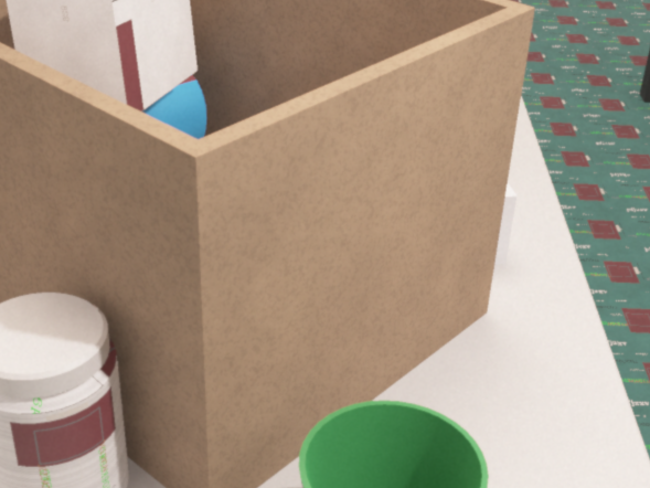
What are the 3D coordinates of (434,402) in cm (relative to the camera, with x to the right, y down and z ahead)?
(6.7, 9.8, 61.0)

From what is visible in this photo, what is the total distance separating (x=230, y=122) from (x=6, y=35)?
18.0 cm

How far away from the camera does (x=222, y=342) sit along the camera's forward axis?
18.42 inches

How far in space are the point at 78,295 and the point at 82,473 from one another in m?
0.093

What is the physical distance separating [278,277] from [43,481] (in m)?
0.154

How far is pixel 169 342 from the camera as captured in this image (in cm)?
47.8

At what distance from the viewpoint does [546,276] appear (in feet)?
2.392

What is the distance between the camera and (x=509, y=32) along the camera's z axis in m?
0.558

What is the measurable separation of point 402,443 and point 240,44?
0.360 metres

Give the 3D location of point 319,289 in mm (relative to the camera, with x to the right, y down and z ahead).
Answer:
(-3, 24, 514)

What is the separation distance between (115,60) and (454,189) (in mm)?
211

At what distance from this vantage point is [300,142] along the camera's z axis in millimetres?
453

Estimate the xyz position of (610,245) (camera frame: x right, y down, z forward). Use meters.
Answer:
(0.640, 0.004, 2.214)

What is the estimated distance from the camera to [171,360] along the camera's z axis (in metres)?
0.484

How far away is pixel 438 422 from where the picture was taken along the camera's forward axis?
19.16 inches

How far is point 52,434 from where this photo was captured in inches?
18.52

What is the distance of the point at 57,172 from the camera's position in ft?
1.599

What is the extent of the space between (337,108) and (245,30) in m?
0.287
